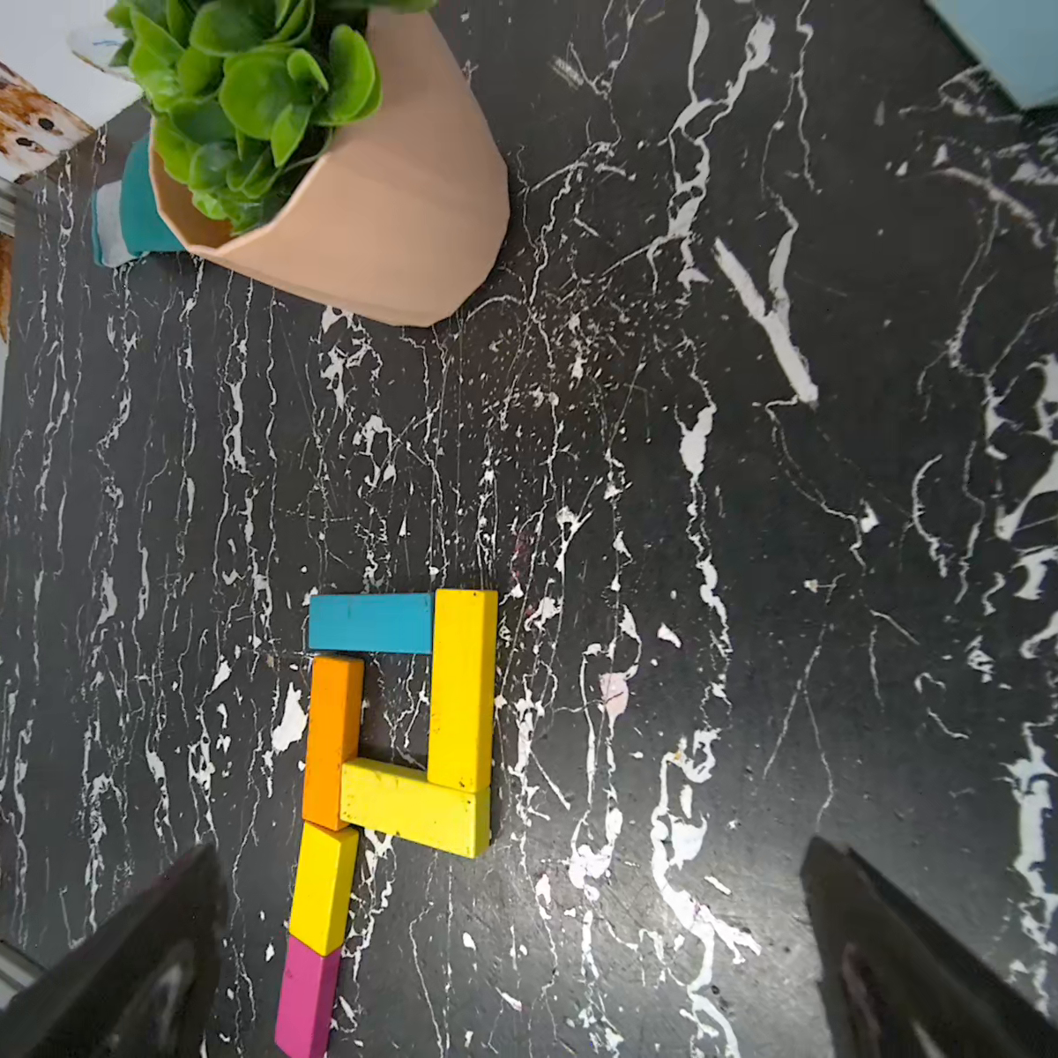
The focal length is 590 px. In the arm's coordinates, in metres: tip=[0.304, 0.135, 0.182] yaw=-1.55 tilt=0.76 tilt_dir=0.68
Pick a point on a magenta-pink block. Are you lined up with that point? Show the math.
Magenta-pink block: pixel (312, 972)
Going straight down, the gripper lands at: (736, 716)
Gap right in the picture ≈ -0.230 m
Gap up in the picture ≈ -0.149 m
Picture right, in the arm's axes = (cos(yaw), sin(yaw)) = (cos(-1.55), sin(-1.55)) = (0.021, -1.000)
Picture up, in the arm's axes = (-sin(yaw), cos(yaw)) = (1.000, 0.021)
Move = gap right × picture right + gap up × picture up = -0.230 × (0.021, -1.000) + (-0.149) × (1.000, 0.021) = (-0.154, 0.227) m
Target = tip + move = (0.304, 0.135) + (-0.154, 0.227) = (0.150, 0.362) m
Length of the move = √((-0.154)² + 0.227²) = 0.274 m
Lined up (within 0.02 m)? 0.274 ≥ 0.02, so no
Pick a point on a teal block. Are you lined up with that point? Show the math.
Teal block: pixel (353, 622)
Going straight down, the gripper lands at: (736, 716)
Gap right in the picture ≈ -0.200 m
Gap up in the picture ≈ 0.032 m
Picture right, in the arm's axes = (cos(yaw), sin(yaw)) = (cos(-1.55), sin(-1.55)) = (0.021, -1.000)
Picture up, in the arm's axes = (-sin(yaw), cos(yaw)) = (1.000, 0.021)
Move = gap right × picture right + gap up × picture up = -0.200 × (0.021, -1.000) + 0.032 × (1.000, 0.021) = (0.028, 0.201) m
Target = tip + move = (0.304, 0.135) + (0.028, 0.201) = (0.332, 0.336) m
Length of the move = √(0.028² + 0.201²) = 0.203 m
Lined up (within 0.02 m)? 0.203 ≥ 0.02, so no
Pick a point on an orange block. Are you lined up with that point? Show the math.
Orange block: pixel (336, 674)
Going straight down, the gripper lands at: (736, 716)
Gap right in the picture ≈ -0.213 m
Gap up in the picture ≈ 0.005 m
Picture right, in the arm's axes = (cos(yaw), sin(yaw)) = (cos(-1.55), sin(-1.55)) = (0.021, -1.000)
Picture up, in the arm's axes = (-sin(yaw), cos(yaw)) = (1.000, 0.021)
Move = gap right × picture right + gap up × picture up = -0.213 × (0.021, -1.000) + 0.005 × (1.000, 0.021) = (0.001, 0.213) m
Target = tip + move = (0.304, 0.135) + (0.001, 0.213) = (0.305, 0.348) m
Length of the move = √(0.001² + 0.213²) = 0.213 m
Lined up (within 0.02 m)? 0.213 ≥ 0.02, so no
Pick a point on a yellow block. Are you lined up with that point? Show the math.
Yellow block: pixel (389, 799)
Going straight down, the gripper lands at: (736, 716)
Gap right in the picture ≈ -0.173 m
Gap up in the picture ≈ -0.052 m
Picture right, in the arm's axes = (cos(yaw), sin(yaw)) = (cos(-1.55), sin(-1.55)) = (0.021, -1.000)
Picture up, in the arm's axes = (-sin(yaw), cos(yaw)) = (1.000, 0.021)
Move = gap right × picture right + gap up × picture up = -0.173 × (0.021, -1.000) + (-0.052) × (1.000, 0.021) = (-0.056, 0.172) m
Target = tip + move = (0.304, 0.135) + (-0.056, 0.172) = (0.248, 0.307) m
Length of the move = √((-0.056)² + 0.172²) = 0.181 m
Lined up (within 0.02 m)? 0.181 ≥ 0.02, so no
